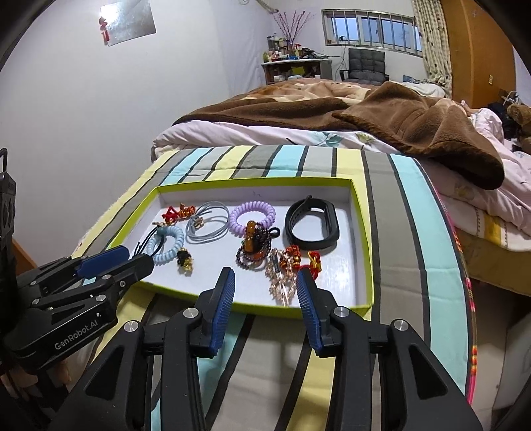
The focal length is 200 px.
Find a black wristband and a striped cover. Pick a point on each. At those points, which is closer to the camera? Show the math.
Black wristband: at (303, 207), depth ≈ 22.1 cm
Striped cover: at (266, 380), depth ≈ 11.8 cm
Comparison: 11.8 < 22.1
Answer: striped cover
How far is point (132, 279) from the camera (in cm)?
12.6
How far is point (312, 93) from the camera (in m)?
0.88
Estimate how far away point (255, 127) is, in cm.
56.1
